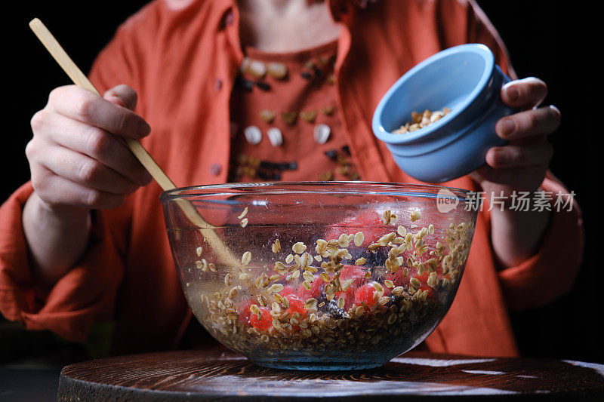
The blue ceramic bowl near (454,130) lies at roughly 59 cm from the camera.
Along the camera's viewing axis, the glass bowl rim is 51 cm out.
From where the picture was taken, the wooden stirring stick is about 60 cm away.
